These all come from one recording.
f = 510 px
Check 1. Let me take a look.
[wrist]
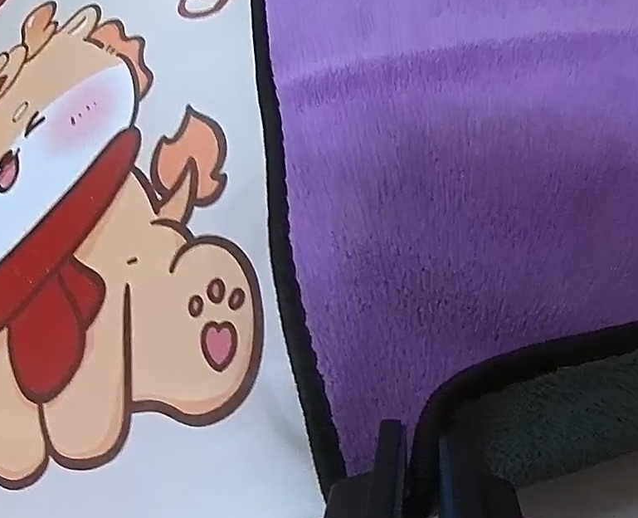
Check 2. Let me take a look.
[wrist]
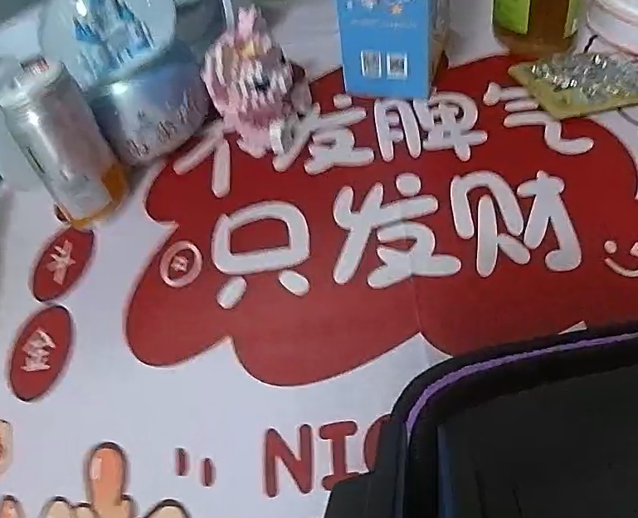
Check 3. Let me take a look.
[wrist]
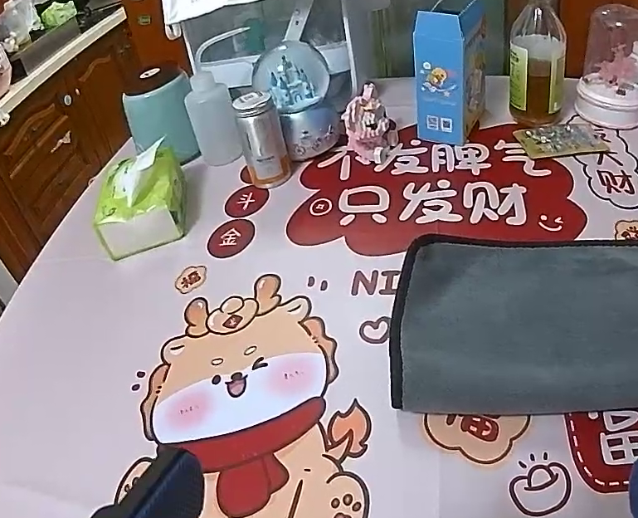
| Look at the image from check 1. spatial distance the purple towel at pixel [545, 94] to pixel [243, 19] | 14.0 cm |
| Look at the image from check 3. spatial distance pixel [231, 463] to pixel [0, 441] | 27.4 cm |
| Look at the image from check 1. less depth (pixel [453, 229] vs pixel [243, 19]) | pixel [453, 229] |
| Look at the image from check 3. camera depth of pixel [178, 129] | 69.0 cm |
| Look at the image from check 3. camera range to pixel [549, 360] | 35.9 cm |
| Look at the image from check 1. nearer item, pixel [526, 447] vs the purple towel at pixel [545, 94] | pixel [526, 447] |
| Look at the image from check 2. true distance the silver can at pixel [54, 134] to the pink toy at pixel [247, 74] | 12.6 cm |
